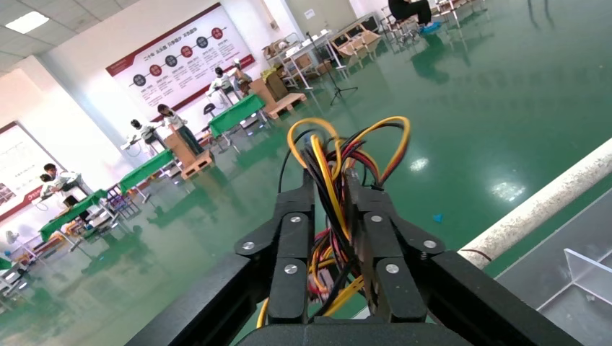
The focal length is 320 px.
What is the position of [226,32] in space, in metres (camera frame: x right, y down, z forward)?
(-2.042, -3.582, 7.815)

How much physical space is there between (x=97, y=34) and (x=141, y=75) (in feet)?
3.71

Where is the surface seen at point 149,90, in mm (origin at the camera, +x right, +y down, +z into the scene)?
(-3706, -2009, 7323)

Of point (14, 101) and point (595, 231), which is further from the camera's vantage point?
point (14, 101)

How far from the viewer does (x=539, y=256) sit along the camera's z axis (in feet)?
1.04

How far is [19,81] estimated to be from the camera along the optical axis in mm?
6178

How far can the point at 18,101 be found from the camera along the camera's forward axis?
20.418 feet

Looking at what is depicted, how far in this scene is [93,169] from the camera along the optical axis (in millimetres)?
6882

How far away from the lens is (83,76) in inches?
266.16

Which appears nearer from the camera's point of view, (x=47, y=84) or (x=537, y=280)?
(x=537, y=280)

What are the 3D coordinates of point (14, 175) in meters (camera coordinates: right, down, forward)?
(-5.914, -0.013, 6.288)

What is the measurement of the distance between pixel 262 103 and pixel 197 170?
6.397 feet

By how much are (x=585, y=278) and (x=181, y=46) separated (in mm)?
8493

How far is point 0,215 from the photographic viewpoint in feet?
20.31

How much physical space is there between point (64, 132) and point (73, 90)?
0.95 meters

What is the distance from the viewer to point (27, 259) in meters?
6.42

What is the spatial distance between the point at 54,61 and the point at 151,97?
191.7cm

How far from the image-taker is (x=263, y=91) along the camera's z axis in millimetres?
7011

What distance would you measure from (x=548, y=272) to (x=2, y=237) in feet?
28.68

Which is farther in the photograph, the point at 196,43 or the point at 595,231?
the point at 196,43

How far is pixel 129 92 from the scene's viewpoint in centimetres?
715.5
